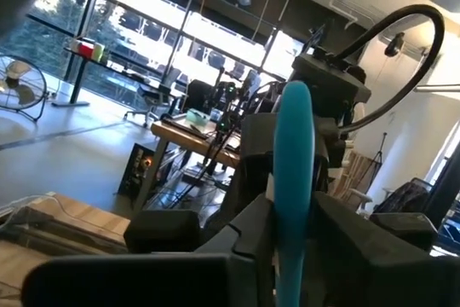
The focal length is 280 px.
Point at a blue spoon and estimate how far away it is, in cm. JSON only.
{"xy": [293, 162], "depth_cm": 8.5}
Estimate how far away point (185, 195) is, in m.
2.515
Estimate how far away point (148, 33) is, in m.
4.175
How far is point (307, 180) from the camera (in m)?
0.088
